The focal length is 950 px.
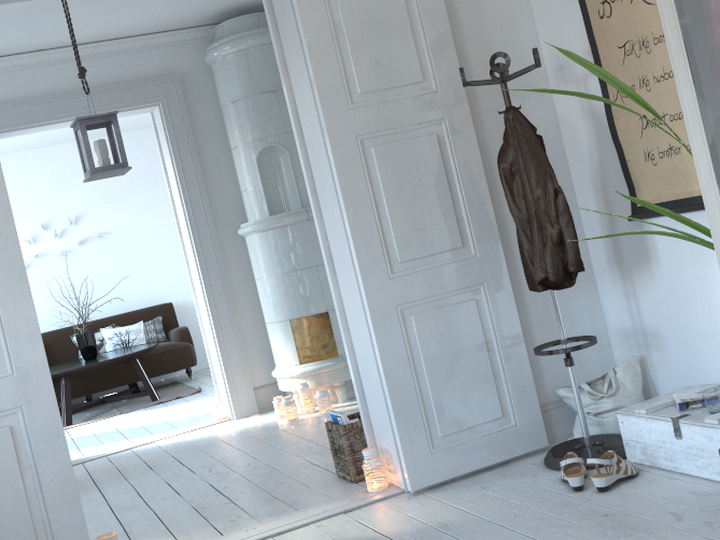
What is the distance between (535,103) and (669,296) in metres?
1.04

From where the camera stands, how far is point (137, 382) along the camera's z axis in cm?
1048

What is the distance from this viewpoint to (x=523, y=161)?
3790 mm

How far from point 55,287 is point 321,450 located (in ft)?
19.6

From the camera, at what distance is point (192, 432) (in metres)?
6.66

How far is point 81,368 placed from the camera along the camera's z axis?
27.7 feet

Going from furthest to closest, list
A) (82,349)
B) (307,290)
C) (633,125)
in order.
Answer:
(82,349)
(307,290)
(633,125)

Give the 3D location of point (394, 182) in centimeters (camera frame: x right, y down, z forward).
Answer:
(14, -36, 397)

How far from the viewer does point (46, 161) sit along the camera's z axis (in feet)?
33.6

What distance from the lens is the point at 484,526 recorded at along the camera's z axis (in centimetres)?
338

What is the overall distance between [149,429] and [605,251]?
421 cm

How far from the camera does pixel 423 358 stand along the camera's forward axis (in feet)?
13.0

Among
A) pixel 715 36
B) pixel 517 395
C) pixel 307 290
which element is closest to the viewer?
pixel 517 395

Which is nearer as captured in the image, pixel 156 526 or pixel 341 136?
pixel 341 136

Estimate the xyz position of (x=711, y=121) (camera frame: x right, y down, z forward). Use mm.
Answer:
(1823, -776, 5072)

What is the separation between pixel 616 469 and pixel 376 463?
97cm

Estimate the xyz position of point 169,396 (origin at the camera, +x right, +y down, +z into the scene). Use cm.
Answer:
(-180, 119, 894)

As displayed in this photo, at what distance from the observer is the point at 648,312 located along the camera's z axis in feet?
13.5

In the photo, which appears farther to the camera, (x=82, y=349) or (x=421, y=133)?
(x=82, y=349)

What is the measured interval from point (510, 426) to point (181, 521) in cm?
155

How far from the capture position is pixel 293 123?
4.20 metres

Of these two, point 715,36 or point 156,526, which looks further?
point 715,36

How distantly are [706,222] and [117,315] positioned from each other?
25.2ft
